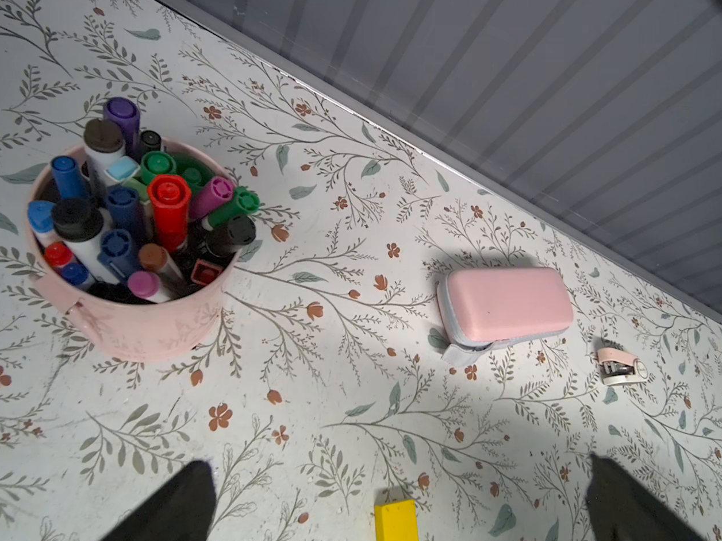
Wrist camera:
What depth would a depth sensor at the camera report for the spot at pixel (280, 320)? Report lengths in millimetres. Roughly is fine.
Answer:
326
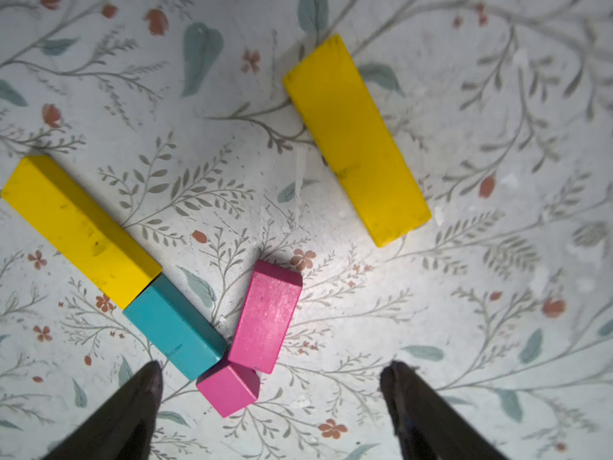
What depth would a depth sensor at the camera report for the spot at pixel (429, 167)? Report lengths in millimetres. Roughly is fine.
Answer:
143
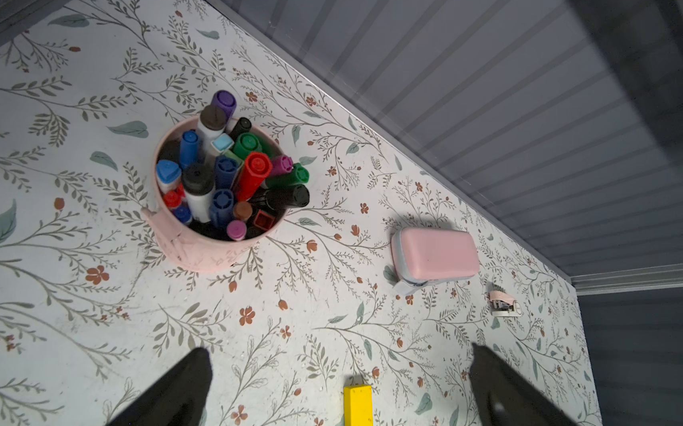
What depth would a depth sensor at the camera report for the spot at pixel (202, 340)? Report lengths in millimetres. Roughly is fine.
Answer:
242
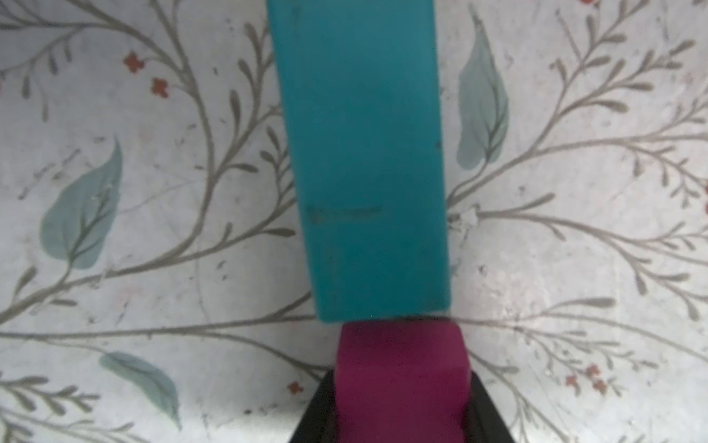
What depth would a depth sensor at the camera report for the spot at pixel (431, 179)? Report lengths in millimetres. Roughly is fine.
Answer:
66
